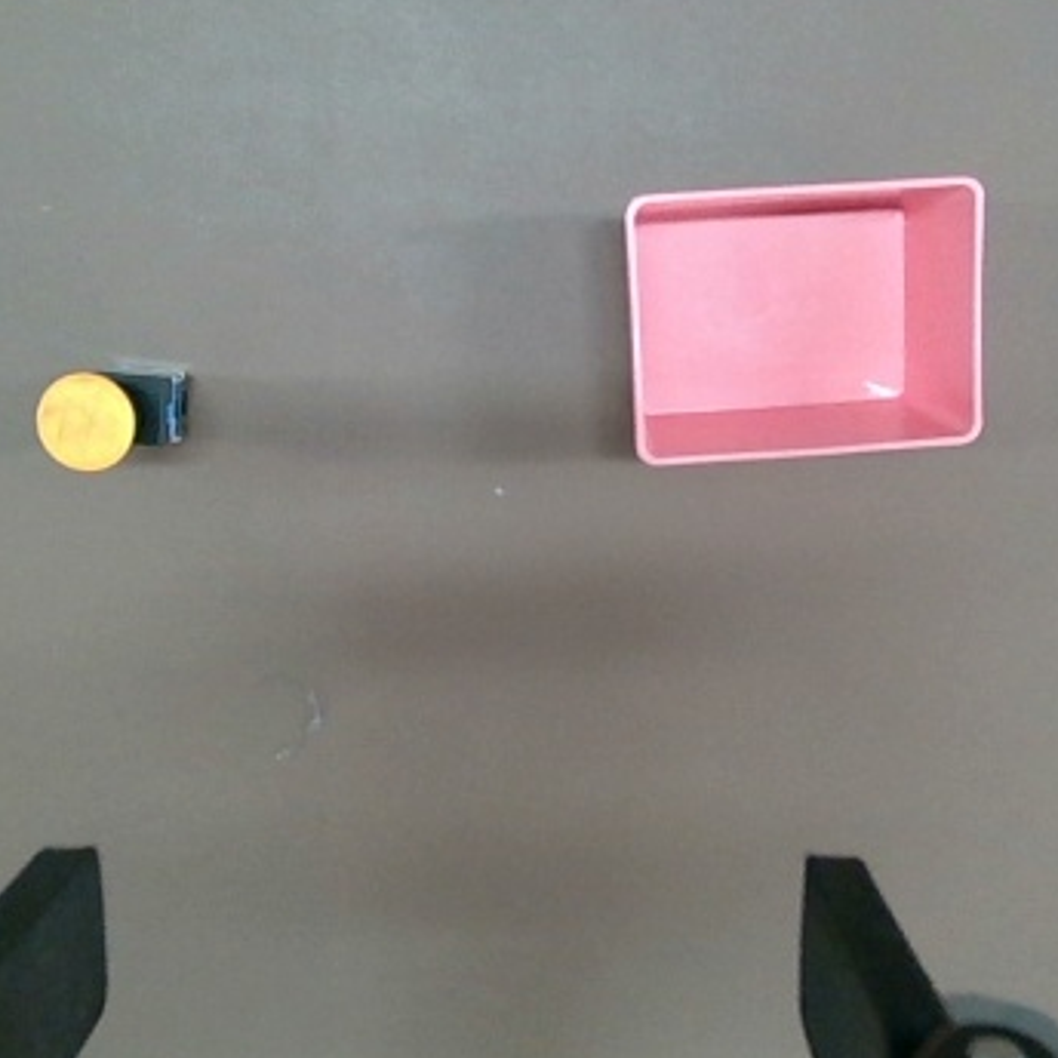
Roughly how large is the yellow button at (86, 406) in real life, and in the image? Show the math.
Physical size ≈ 3.7 cm
Edge pixels: (86, 373), (86, 469)
Size in pixels = 469 - 373 = 96 px
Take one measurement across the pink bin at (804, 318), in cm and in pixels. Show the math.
Physical size ≈ 15.1 cm
Edge pixels: (633, 330), (980, 311)
Size in pixels = sqrt((980 - 633)^2 + (330 - 311)^2) = 348 px
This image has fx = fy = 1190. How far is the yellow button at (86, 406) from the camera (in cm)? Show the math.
Distance from the camera = focal length * physical size / size in pixels = 1190 * 3.7 / 96 = 45.9 cm
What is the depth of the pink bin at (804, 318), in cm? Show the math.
Distance from the camera = focal length * physical size / size in pixels = 1190 * 15.1 / 348 = 51.6 cm
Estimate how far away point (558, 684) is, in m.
0.577
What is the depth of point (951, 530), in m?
0.573
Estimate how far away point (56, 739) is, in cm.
56.9
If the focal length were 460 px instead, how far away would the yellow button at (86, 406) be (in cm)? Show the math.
Distance from the camera = focal length * physical size / size in pixels = 460 * 3.7 / 96 = 17.7 cm
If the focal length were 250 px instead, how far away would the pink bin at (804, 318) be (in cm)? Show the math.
Distance from the camera = focal length * physical size / size in pixels = 250 * 15.1 / 348 = 10.8 cm
